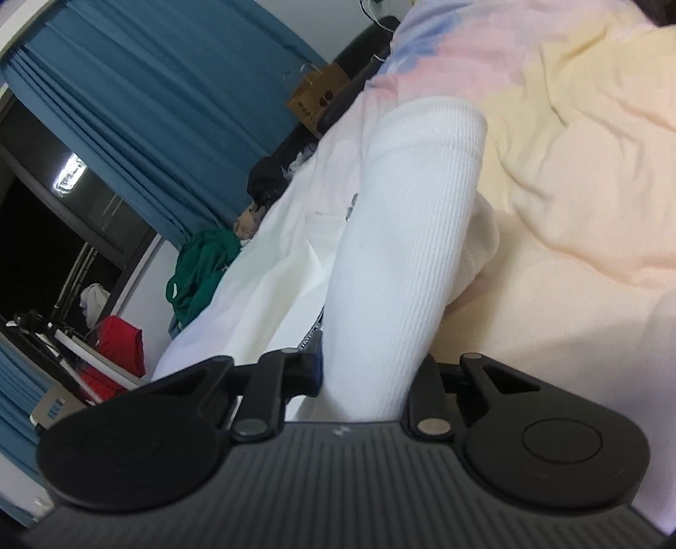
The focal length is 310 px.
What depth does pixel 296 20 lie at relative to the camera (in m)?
1.434

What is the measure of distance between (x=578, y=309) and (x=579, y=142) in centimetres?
10.1

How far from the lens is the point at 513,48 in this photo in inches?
8.42

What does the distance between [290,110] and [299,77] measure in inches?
10.79

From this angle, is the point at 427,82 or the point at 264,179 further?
the point at 264,179

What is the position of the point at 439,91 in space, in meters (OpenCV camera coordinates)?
(0.097, -0.178, 0.278)

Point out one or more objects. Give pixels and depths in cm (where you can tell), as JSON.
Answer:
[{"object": "brown paper bag", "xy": [316, 97], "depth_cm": 141.0}, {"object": "cream cloth", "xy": [270, 286]}, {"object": "pastel bed cover", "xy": [571, 177], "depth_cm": 13.1}]

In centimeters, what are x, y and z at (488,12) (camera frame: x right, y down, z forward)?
(18.1, -31.9, 27.0)

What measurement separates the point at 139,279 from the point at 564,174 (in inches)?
67.65

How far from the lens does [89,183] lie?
1.276 metres

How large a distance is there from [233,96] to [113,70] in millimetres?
725

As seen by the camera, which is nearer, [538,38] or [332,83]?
[538,38]

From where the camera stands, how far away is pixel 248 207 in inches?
56.64

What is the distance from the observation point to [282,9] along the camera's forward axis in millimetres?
1371

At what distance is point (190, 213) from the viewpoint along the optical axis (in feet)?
4.580

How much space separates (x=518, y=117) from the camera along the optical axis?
0.180 m

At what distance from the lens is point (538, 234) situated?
0.440 ft

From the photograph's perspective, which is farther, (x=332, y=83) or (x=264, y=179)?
(x=332, y=83)
